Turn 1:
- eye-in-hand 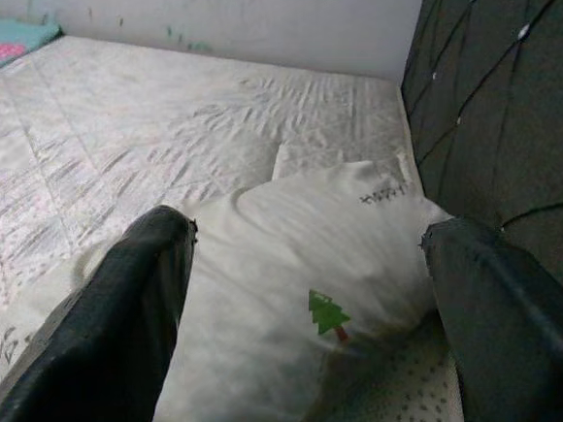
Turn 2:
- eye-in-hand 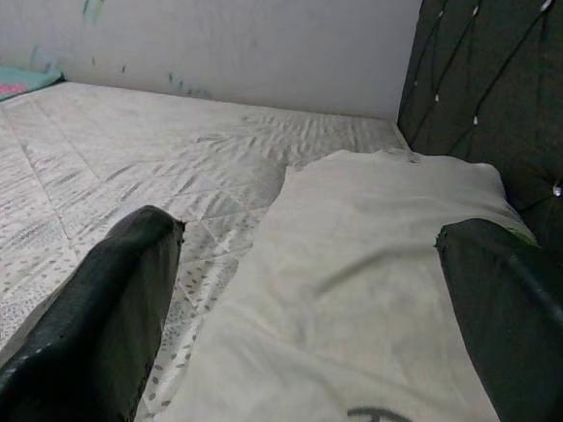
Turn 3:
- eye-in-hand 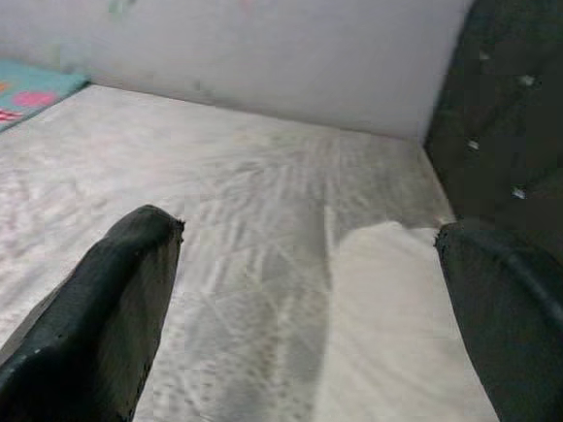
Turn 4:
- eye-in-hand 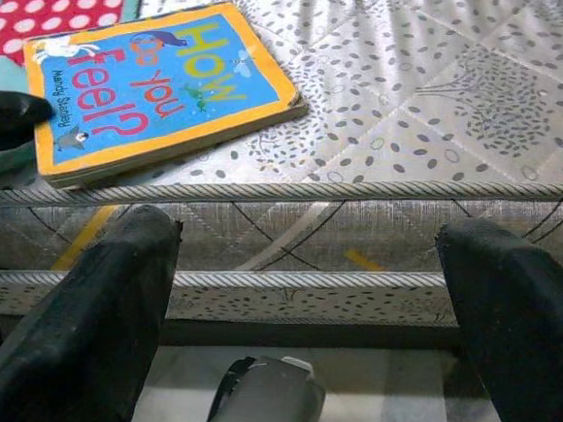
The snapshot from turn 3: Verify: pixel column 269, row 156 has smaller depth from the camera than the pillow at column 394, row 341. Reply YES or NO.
NO.
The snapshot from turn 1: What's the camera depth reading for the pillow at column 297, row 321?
Approximately 38.1 cm.
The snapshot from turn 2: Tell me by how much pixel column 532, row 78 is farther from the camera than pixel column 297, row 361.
Approximately 28.3 cm.
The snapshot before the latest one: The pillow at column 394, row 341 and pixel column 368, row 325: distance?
Approximately 5.2 cm.
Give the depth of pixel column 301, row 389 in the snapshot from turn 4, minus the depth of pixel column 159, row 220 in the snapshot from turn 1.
20.1 cm.
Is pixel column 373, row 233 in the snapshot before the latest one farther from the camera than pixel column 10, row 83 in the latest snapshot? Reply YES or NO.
YES.
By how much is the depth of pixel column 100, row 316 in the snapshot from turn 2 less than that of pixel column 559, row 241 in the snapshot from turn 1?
29.5 cm.
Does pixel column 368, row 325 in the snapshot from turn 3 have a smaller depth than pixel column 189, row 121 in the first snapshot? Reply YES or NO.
YES.
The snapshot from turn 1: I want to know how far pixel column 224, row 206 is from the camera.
Approximately 50.6 cm.
